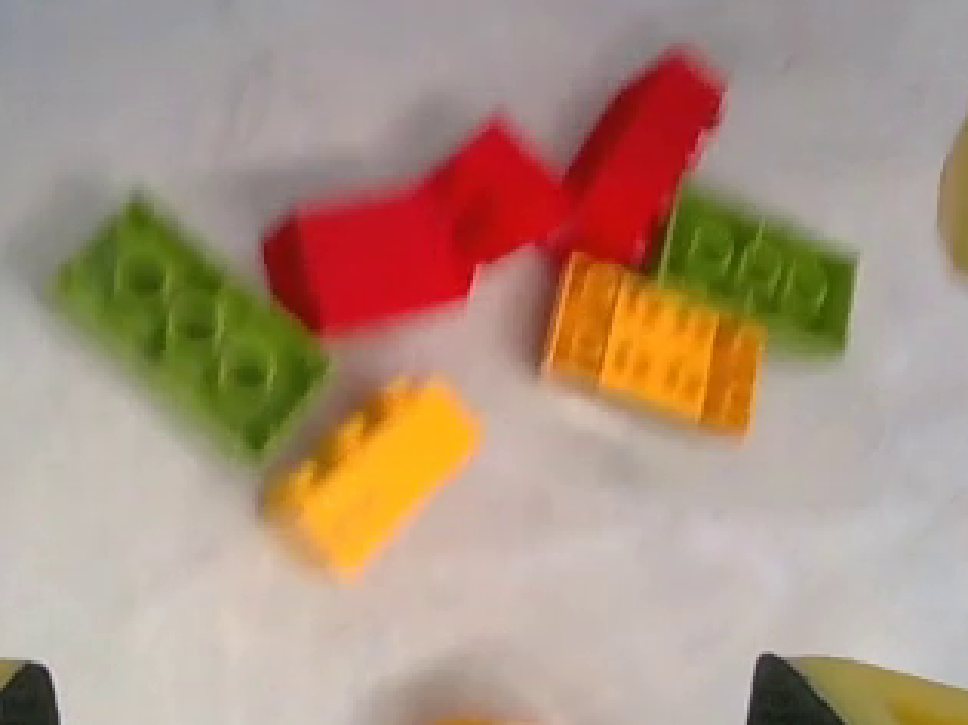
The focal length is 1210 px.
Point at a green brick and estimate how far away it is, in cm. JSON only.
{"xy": [210, 342], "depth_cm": 27.9}
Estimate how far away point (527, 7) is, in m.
0.359
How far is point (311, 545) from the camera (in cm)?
27.5
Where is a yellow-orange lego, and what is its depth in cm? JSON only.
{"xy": [388, 462], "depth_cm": 27.7}
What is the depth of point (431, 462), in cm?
28.1
